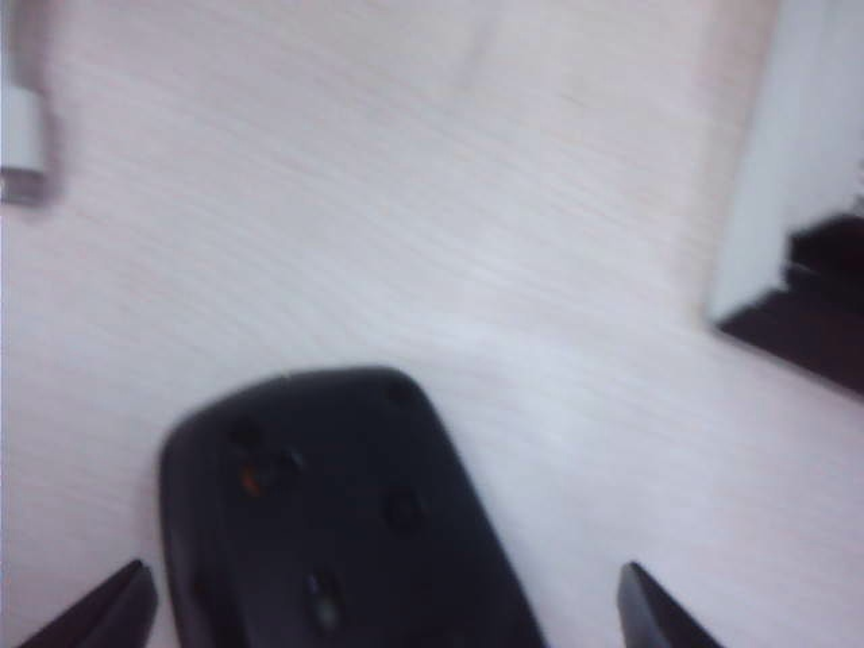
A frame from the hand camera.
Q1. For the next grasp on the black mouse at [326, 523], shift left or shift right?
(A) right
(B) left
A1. (B) left

